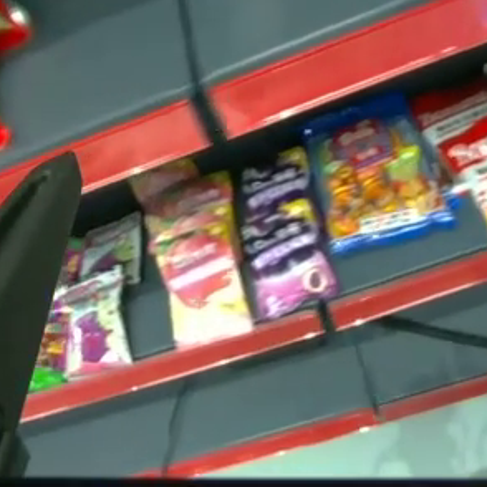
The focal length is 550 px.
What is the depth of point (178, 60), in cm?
42.4
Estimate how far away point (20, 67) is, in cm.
50.4
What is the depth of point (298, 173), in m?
0.822
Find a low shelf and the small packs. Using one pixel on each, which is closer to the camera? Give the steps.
Low shelf: at (469, 15), depth ≈ 36.9 cm
Small packs: at (287, 222), depth ≈ 78.6 cm
Compare the depths: 36.9 < 78.6
Closer to the camera: low shelf
